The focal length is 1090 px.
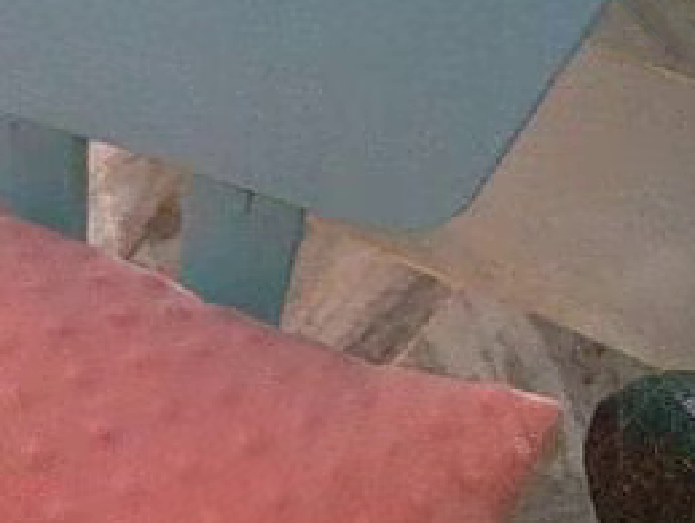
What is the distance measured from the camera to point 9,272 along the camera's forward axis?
13.81 inches

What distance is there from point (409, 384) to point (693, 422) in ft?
0.88

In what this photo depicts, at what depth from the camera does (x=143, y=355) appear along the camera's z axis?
1.118 ft

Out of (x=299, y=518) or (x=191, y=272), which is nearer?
(x=299, y=518)

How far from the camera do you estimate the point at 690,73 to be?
1.12 metres

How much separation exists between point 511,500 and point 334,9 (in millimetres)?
157

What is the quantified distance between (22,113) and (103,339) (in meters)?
0.11

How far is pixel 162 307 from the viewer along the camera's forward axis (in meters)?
0.36

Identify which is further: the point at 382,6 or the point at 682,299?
the point at 682,299

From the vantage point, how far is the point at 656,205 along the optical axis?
1.03m

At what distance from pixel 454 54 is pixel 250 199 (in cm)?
10.3

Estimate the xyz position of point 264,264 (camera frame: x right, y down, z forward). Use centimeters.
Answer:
(-3.2, 0.1, 41.9)

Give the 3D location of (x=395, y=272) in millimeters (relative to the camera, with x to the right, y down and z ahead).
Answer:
(38, 9, 958)

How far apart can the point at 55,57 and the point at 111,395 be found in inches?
4.85

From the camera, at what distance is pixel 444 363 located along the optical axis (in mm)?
917

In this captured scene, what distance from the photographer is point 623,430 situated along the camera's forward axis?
10.3cm

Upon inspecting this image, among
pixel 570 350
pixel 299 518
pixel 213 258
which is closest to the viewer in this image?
pixel 299 518

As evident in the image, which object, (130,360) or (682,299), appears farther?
(682,299)

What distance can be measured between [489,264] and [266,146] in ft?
2.02

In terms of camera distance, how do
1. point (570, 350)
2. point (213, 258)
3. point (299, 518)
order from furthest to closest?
point (570, 350) → point (213, 258) → point (299, 518)

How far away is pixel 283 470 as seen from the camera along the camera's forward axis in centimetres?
32.8

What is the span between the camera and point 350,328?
922 mm

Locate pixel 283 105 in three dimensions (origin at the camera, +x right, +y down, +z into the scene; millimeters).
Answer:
(-22, -51, 362)
